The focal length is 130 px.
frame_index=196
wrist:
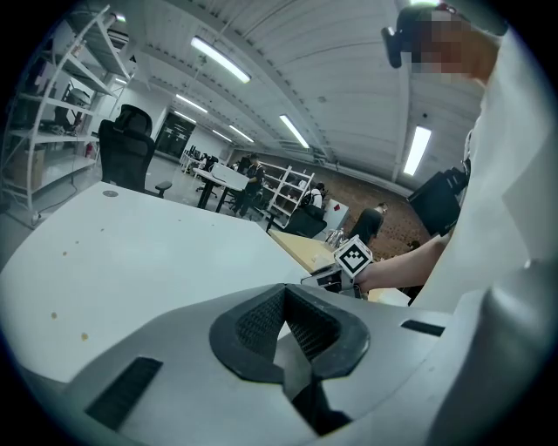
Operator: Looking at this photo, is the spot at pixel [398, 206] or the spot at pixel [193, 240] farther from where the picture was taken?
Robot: the spot at pixel [398, 206]
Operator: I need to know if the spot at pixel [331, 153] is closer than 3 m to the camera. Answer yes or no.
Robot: no
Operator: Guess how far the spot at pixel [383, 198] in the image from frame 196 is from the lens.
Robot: 2.99 m
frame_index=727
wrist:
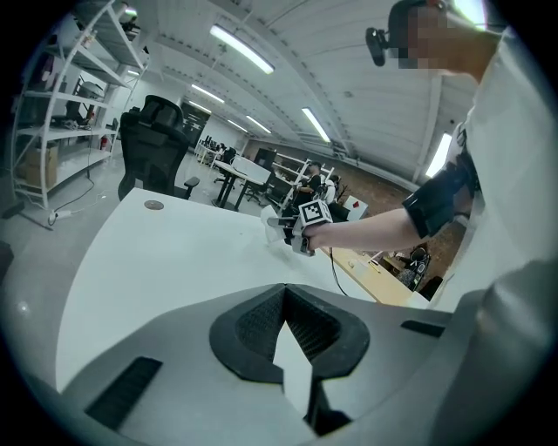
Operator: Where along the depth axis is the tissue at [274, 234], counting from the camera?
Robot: 0.44 m
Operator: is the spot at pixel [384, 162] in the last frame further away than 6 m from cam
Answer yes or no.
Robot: no
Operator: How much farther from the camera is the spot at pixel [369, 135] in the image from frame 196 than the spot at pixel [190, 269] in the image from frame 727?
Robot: 1.85 m
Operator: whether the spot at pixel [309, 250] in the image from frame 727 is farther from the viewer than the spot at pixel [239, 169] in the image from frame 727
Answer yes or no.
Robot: no
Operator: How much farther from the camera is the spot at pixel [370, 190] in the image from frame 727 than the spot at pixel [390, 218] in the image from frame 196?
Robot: 0.45 m
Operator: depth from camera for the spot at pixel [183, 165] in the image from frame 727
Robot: 3.50 m
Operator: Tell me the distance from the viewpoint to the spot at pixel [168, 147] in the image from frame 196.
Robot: 4.34 m
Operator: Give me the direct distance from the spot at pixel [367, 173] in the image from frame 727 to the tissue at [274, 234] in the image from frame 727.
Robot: 4.13 m
